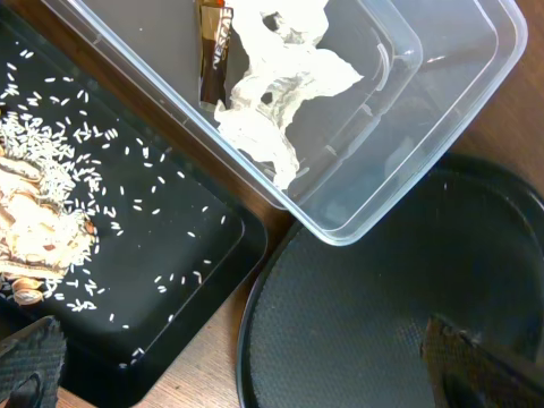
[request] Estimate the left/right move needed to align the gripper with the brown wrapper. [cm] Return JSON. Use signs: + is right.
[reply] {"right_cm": -2.1}
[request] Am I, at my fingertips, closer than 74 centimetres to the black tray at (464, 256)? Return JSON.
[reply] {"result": true}
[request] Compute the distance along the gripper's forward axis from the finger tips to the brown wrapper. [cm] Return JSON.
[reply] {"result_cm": 19.9}
